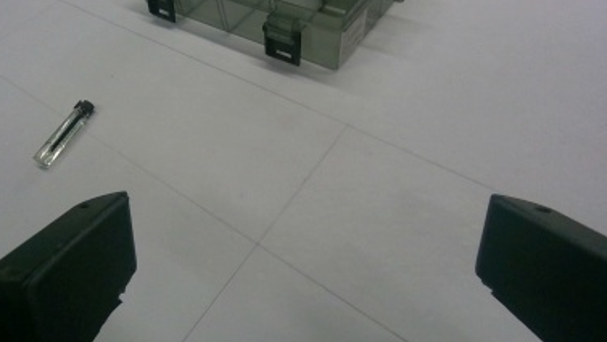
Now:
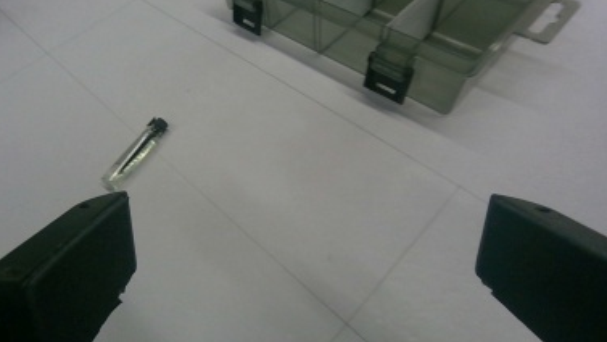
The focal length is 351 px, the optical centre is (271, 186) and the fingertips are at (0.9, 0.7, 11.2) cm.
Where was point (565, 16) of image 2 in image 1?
out of view
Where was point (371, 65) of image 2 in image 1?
[266, 34]
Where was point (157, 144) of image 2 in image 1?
[86, 124]
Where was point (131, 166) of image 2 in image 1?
[61, 145]
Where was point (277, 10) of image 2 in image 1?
out of view
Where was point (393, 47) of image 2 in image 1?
[280, 15]
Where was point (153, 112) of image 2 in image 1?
[80, 97]
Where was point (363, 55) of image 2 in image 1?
[260, 27]
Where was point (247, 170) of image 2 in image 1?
[168, 135]
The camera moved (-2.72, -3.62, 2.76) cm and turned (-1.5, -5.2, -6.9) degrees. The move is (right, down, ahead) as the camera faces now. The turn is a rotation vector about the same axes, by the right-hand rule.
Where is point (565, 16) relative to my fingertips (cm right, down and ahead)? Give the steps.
Match in image 1: out of view, so can't triangulate
Depth ≈ 18.4 cm
Right of the camera ≈ 15.6 cm
Down from the camera ≈ -9.0 cm
Offset = (right, down, depth) - fingertips = (15.6, -9.0, 18.4) - (0.9, 0.7, 11.2) = (14.7, -9.7, 7.2) cm
Is that point where the fingertips would close? no
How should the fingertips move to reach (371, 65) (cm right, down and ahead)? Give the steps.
Match in image 1: (266, 34)
Lens distortion: small
With the camera's turn undone = (266, 34) rotated by (1.5, 5.2, 6.9) degrees = (317, 25)
Shift in x = 317 - 371 = -54 px
Pixels from centre = 317 - 271 = 46 px
Depth = (focal length × move right - pixels from centre × move ahead) / shift = (351 × (-2.72) - 46 × 2.76) / (-54) = (-954.72 - 126.96) / (-54) = -1081.68 / (-54) = 20.0 cm
Right of the camera = (x - centre x) × depth / focal length = (371 - 271) × 20.0 / 351 = 5.7 cm
Down from the camera = (y - centre y) × depth / focal length = (65 - 186) × 20.0 / 351 = -6.9 cm
Offset = (right, down, depth) - fingertips = (5.7, -6.9, 20.0) - (0.9, 0.7, 11.2) = (4.8, -7.6, 8.8) cm
Is that point where the fingertips would close? no
